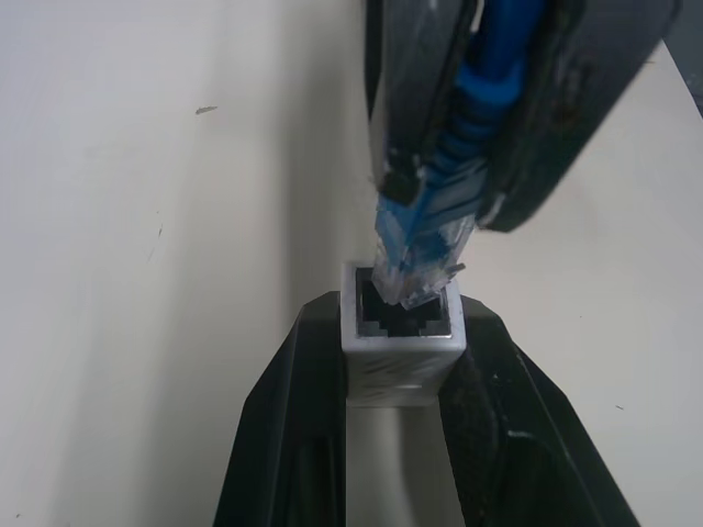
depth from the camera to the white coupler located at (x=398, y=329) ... 71 millimetres
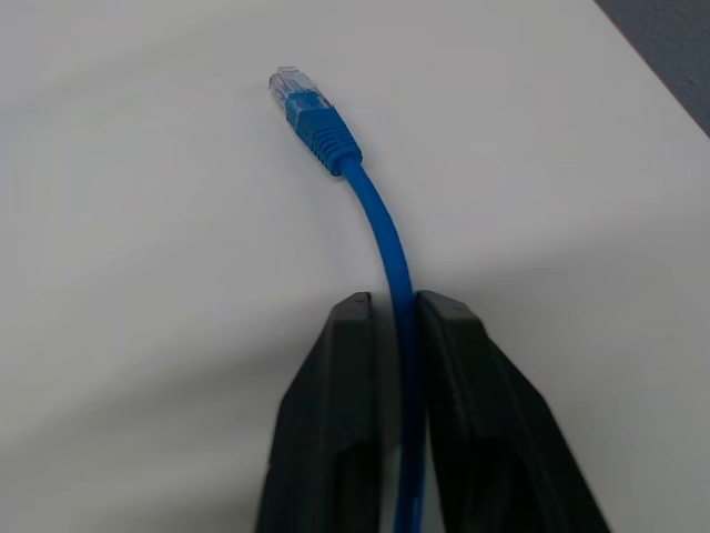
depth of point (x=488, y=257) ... 102 millimetres
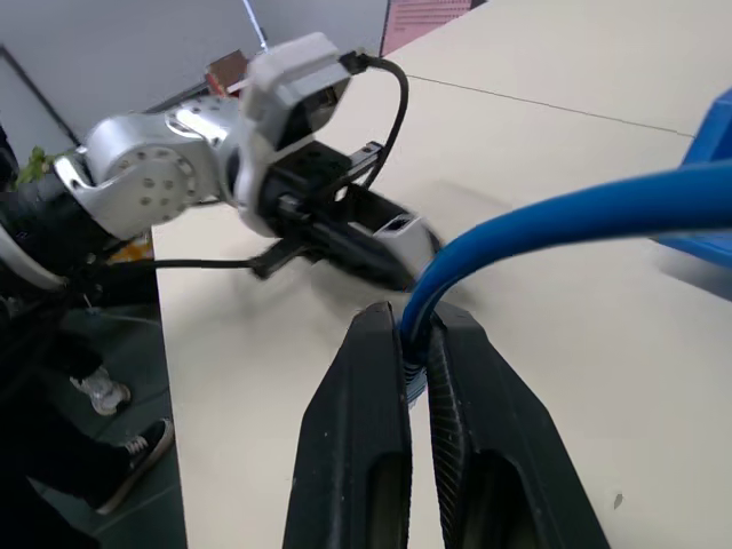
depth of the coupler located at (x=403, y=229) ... 223 millimetres
